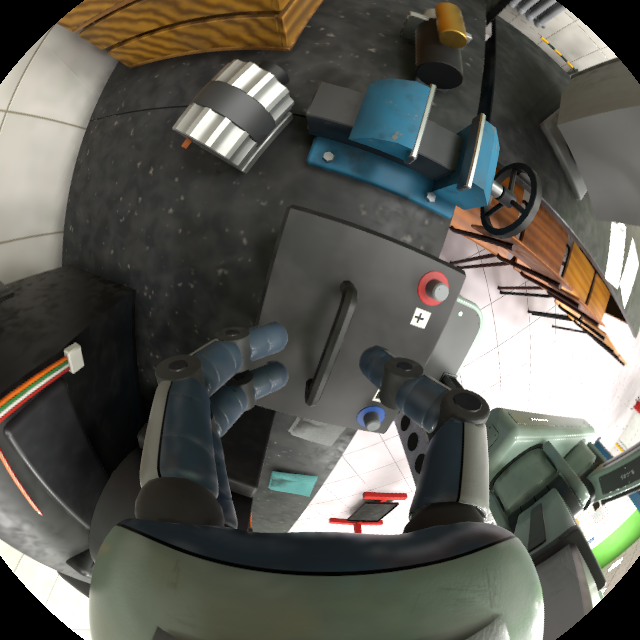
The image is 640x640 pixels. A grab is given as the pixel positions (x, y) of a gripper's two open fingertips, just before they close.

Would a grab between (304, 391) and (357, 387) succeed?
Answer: No

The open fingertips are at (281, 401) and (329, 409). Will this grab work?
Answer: No

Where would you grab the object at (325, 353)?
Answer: [[310, 334], [347, 345]]

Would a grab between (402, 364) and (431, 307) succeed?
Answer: No

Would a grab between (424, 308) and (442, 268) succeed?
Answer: Yes

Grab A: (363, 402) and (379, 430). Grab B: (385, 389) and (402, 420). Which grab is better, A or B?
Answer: A

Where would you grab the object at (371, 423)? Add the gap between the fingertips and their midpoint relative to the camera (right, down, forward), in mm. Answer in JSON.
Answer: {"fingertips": [[364, 433], [378, 399]], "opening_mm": 53, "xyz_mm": [55, 106, 241]}

